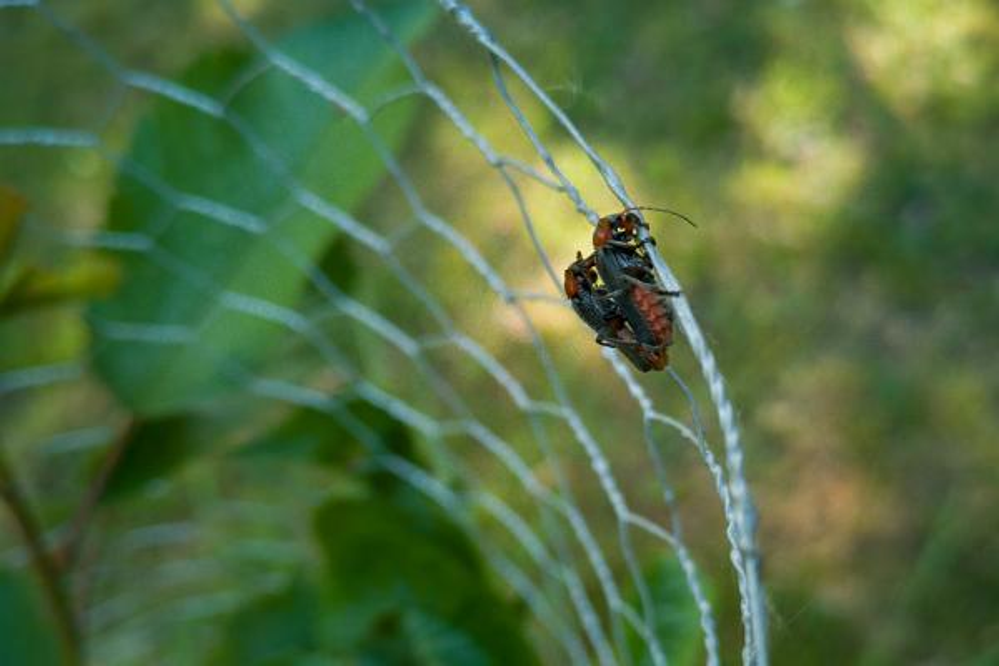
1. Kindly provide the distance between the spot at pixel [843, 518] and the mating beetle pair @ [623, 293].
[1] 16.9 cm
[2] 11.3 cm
1
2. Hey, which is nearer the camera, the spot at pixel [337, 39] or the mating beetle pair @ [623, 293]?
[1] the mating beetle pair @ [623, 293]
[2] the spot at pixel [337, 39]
1
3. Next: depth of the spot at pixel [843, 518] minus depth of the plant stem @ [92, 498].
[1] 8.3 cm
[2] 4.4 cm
1
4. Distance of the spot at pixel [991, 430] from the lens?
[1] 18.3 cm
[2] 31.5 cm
2
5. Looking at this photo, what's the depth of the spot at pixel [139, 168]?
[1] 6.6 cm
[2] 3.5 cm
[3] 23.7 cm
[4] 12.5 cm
3
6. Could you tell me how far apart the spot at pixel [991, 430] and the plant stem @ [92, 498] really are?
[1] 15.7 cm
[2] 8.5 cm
1
